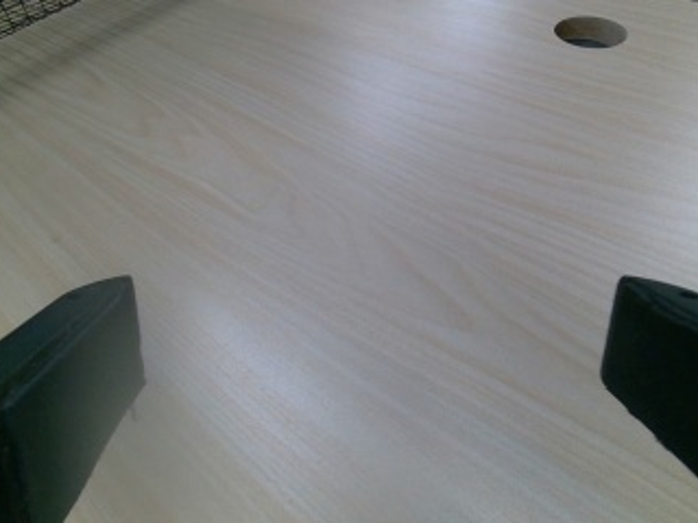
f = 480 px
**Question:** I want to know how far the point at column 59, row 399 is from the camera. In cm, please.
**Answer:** 6.3

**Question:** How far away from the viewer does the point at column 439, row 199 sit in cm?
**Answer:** 25.7

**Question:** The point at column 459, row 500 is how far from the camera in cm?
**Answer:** 16.5

